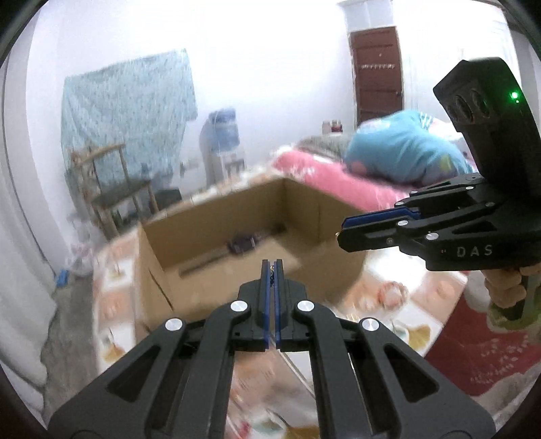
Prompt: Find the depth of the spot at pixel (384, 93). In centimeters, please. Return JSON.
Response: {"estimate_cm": 217.0}

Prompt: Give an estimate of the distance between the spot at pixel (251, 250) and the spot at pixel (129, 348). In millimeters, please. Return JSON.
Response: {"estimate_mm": 279}

